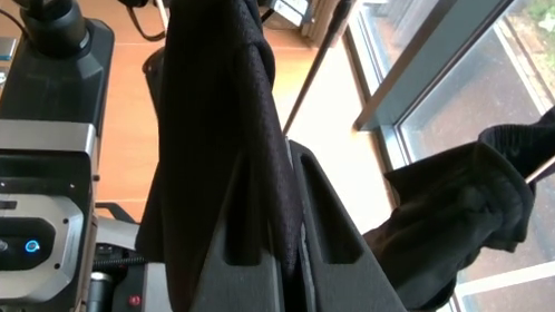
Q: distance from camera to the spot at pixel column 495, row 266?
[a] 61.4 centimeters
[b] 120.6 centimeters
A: b
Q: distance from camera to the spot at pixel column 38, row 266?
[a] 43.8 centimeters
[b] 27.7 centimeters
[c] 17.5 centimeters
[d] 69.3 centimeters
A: a
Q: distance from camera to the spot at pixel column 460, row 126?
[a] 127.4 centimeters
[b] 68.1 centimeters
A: a
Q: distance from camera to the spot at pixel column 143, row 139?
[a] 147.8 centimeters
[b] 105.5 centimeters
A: a
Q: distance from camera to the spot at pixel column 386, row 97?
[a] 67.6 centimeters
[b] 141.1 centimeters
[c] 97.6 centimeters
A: b
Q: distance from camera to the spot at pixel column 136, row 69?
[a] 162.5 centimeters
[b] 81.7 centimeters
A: a
